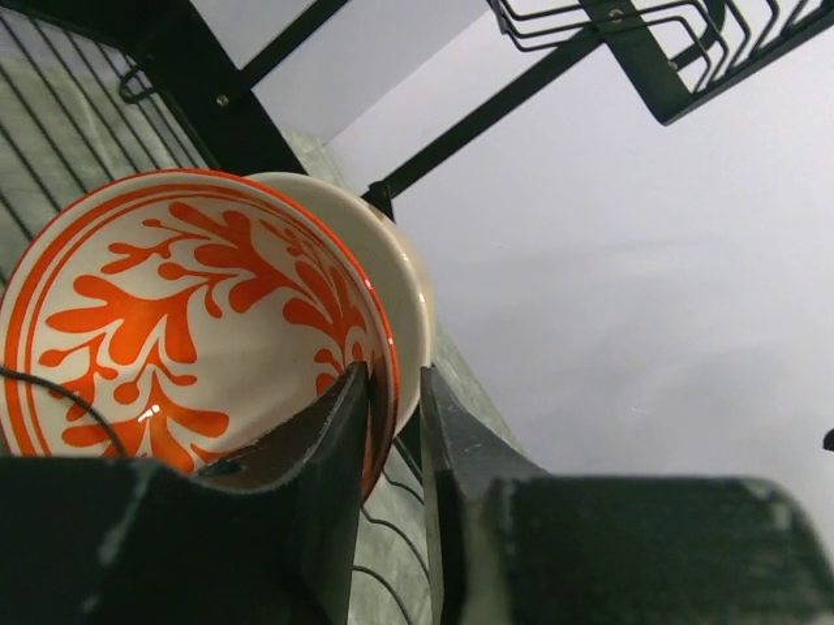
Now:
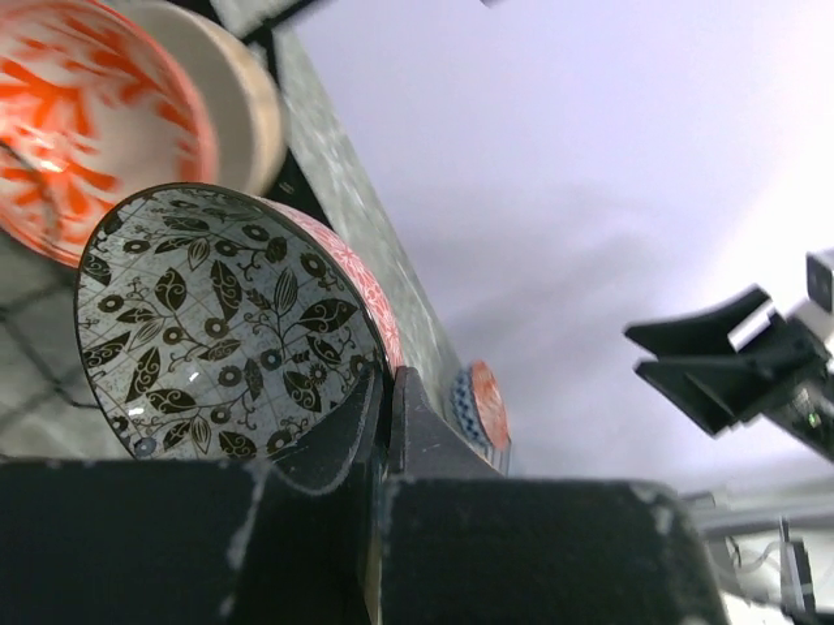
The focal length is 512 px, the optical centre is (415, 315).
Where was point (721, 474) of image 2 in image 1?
out of view
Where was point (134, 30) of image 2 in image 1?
[271, 204]
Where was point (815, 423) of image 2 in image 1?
out of view
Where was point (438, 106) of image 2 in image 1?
[524, 259]
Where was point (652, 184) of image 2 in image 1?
[790, 307]
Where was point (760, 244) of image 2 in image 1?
out of view
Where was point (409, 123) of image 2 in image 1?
[494, 281]
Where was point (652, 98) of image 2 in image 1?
[768, 216]
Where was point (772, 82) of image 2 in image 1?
out of view
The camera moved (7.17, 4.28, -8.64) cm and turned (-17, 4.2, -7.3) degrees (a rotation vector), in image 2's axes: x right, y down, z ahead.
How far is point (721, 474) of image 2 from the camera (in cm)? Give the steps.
Match in image 1: out of view, so can't triangulate
Depth by eye ≈ 82.4 cm
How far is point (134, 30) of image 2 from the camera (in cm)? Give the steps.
Match in image 1: (271, 204)
Lens distortion: small
With the camera's turn undone = (271, 204) rotated by (17, -4.2, 7.3) degrees = (236, -1)
Shift in x = 236 - 134 = 102 px
Pixels from centre = 236 - 415 = -179 px
Depth = (focal length · move right - pixels from centre · move ahead) / shift = (512 · 7.17 - (-179) · (-8.64)) / 102 = (3671.04 - 1546.56) / 102 = 2124.48 / 102 = 20.8 cm
